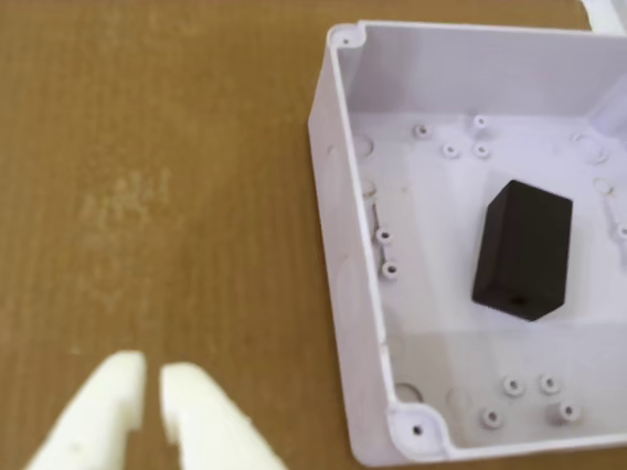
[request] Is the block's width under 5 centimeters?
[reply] yep
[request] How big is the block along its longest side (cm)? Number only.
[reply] 3.7
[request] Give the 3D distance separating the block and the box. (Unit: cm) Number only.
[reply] 5.0
